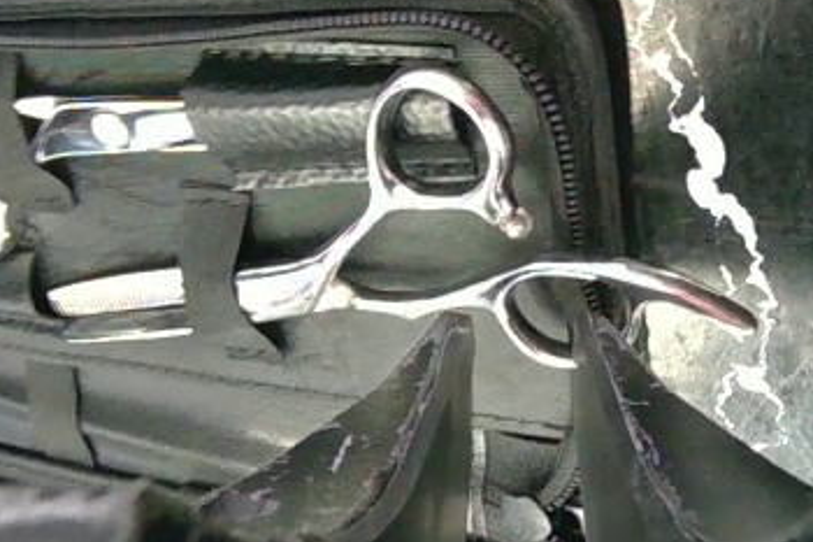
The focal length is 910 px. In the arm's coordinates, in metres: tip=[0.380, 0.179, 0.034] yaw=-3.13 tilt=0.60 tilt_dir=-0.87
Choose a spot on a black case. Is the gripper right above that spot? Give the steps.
Black case: at (189, 415)
Where the gripper would land: (545, 300)
Offset right in the image ≈ -0.090 m
Offset up in the image ≈ -0.050 m
Image right, in the arm's axes = (cos(yaw), sin(yaw)) = (cos(-3.13), sin(-3.13)) = (-1.000, -0.012)
Image up, in the arm's axes = (-sin(yaw), cos(yaw)) = (0.012, -1.000)
Move = offset right × image right + offset up × image up = -0.090 × (-1.000, -0.012) + (-0.050) × (0.012, -1.000) = (0.089, 0.051) m
New position = tip + move = (0.380, 0.179) + (0.089, 0.051) = (0.469, 0.230) m
Length of the move = √(0.089² + 0.051²) = 0.103 m
Lined up (within 0.02 m)? 0.103 ≥ 0.02, so no
